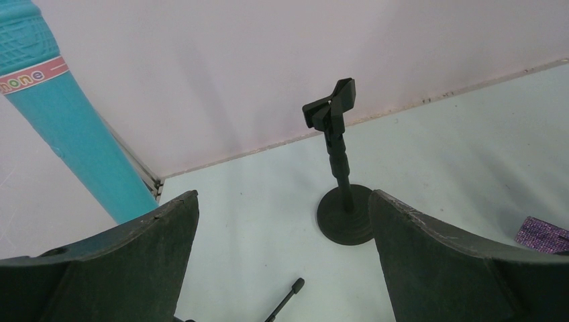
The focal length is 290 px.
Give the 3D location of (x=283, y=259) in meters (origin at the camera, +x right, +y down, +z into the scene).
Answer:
(-0.005, 0.156, 0.457)

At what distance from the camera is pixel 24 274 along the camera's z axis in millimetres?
51

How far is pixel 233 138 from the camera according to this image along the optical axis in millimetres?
647

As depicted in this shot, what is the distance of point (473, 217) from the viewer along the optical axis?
418mm

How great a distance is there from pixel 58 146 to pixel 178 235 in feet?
0.381

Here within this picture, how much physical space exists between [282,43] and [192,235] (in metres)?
0.450

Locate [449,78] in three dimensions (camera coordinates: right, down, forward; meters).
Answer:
(0.343, -0.173, 0.602)

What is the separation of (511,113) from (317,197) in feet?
1.280

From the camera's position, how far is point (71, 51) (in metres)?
0.484

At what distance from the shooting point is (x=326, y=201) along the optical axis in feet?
1.610

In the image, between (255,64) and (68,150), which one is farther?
(255,64)

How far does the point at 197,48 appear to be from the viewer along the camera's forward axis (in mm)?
505

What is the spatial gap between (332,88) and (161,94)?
1.108 ft

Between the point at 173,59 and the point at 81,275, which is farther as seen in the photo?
the point at 173,59

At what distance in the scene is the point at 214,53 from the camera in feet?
1.682

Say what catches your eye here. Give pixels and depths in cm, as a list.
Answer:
- black round-base stand (341, 181): 40.8 cm
- light blue microphone (74, 147): 17.8 cm

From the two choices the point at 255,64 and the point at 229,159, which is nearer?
the point at 255,64

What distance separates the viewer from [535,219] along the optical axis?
0.363 metres
